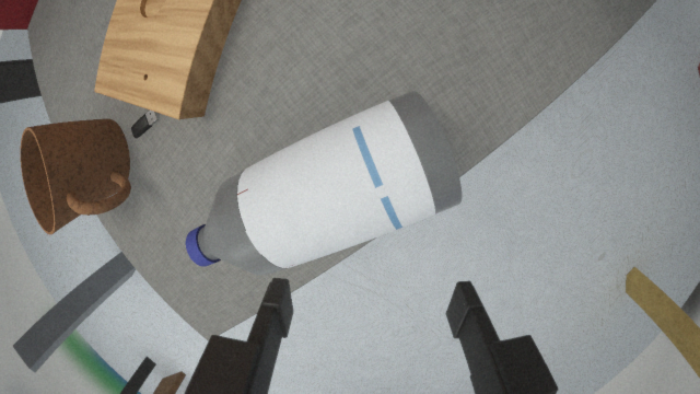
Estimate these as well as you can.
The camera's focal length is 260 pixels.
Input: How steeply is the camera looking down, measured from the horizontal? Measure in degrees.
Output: ~70 deg
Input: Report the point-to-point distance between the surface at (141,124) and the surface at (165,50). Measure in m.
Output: ~0.08 metres
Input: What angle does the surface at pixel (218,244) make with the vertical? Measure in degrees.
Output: ~58 deg
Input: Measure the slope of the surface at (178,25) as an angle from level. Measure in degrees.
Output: ~0 deg
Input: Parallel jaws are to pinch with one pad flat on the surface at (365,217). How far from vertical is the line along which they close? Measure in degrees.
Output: ~18 deg
